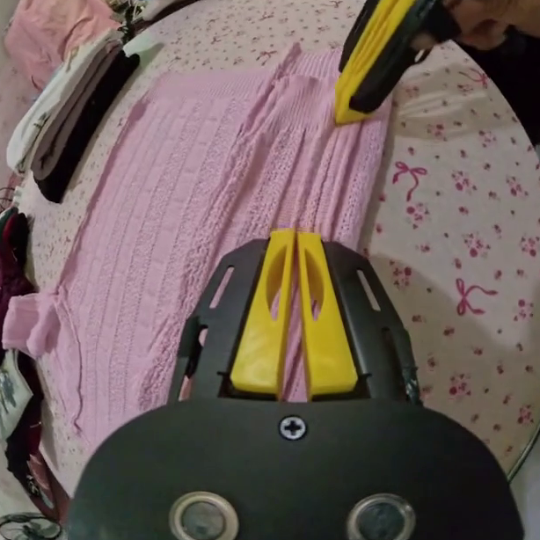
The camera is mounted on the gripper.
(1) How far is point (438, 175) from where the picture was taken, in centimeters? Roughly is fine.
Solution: 16
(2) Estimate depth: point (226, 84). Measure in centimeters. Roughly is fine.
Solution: 27
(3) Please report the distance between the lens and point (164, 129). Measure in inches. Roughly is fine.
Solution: 12
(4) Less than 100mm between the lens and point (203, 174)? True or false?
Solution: False.
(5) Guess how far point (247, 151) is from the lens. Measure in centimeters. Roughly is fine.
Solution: 21
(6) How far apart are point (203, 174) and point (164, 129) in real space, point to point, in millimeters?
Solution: 136
